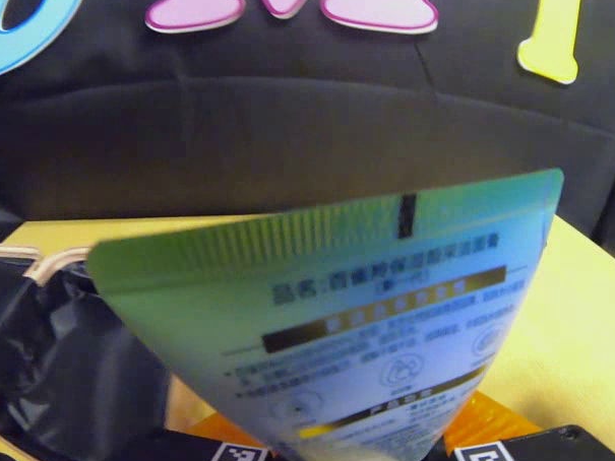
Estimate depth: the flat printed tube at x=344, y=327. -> About 4.5 cm
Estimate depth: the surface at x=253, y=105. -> About 37.1 cm
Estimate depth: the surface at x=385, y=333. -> About 4.7 cm
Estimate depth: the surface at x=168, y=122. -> About 37.8 cm
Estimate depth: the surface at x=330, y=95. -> About 36.7 cm
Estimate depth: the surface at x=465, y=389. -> About 6.0 cm
